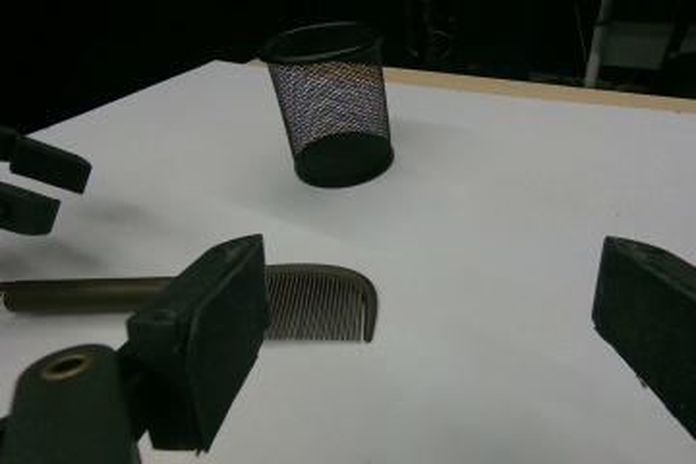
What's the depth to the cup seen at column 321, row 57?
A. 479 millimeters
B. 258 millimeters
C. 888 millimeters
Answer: B. 258 millimeters
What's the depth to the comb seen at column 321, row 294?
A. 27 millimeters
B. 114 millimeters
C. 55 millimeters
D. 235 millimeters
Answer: D. 235 millimeters
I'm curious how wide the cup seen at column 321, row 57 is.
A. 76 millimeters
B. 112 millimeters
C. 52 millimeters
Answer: A. 76 millimeters
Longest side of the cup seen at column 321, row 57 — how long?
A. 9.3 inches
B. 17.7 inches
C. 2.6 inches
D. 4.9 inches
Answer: D. 4.9 inches
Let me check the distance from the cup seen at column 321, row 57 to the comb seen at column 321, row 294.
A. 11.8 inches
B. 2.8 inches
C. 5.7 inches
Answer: C. 5.7 inches
